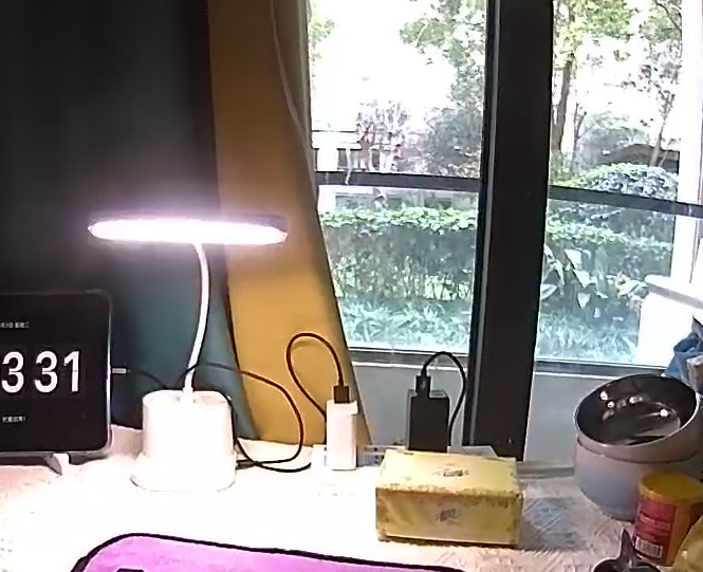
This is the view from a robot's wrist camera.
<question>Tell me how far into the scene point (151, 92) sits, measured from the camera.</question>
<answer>~62.6 cm</answer>
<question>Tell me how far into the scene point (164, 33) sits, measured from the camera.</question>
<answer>~60.9 cm</answer>
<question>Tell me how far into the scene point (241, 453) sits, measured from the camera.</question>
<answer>~68.1 cm</answer>
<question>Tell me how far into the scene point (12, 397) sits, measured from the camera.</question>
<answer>~62.2 cm</answer>
